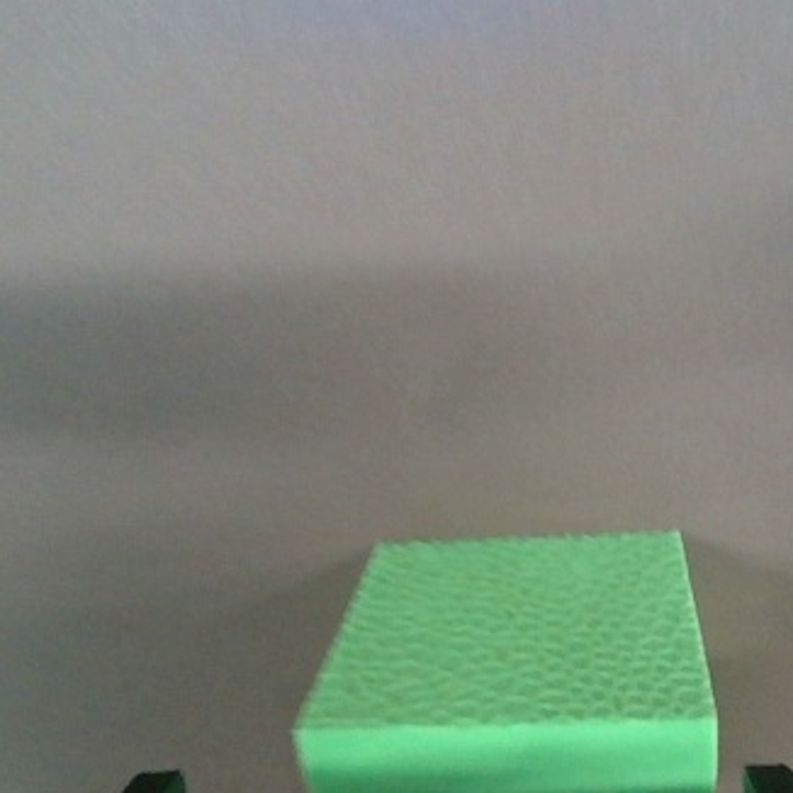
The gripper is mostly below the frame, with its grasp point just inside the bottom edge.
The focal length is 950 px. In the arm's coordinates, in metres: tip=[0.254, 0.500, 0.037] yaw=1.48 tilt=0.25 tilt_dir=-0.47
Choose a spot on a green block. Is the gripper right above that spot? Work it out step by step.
Green block: at (512, 786)
Where the gripper would land: (468, 781)
Error right in the image ≈ 0.011 m
Error up in the image ≈ 0.021 m
Image right, in the arm's axes = (cos(yaw), sin(yaw)) = (cos(1.48), sin(1.48)) = (0.091, 0.996)
Image up, in the arm's axes = (-sin(yaw), cos(yaw)) = (-0.996, 0.091)
Move = error right × image right + error up × image up = 0.011 × (0.091, 0.996) + 0.021 × (-0.996, 0.091) = (-0.020, 0.013) m
Goal = tip + move = (0.254, 0.500) + (-0.020, 0.013) = (0.234, 0.513) m
Distance to move = √((-0.020)² + 0.013²) = 0.024 m
Lined up (within 0.02 m)? 0.024 ≥ 0.02, so no
